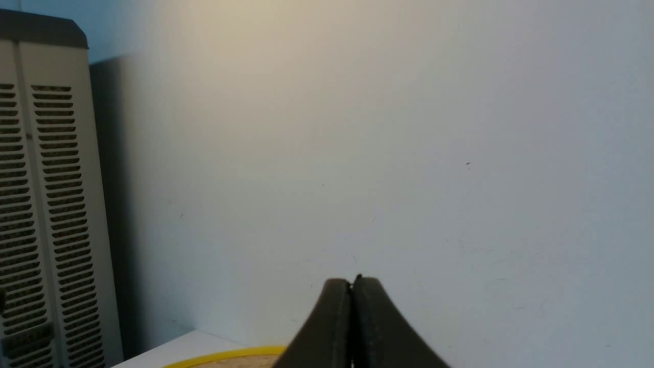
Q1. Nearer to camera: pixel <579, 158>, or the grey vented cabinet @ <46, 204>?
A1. pixel <579, 158>

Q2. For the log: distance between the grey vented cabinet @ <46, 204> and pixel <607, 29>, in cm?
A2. about 107.3 cm

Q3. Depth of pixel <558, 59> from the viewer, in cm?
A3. about 56.2 cm

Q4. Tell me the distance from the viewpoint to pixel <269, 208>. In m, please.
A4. about 0.906 m

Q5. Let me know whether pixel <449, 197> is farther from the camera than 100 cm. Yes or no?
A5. no

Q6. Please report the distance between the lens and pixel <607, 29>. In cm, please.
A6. about 52.7 cm

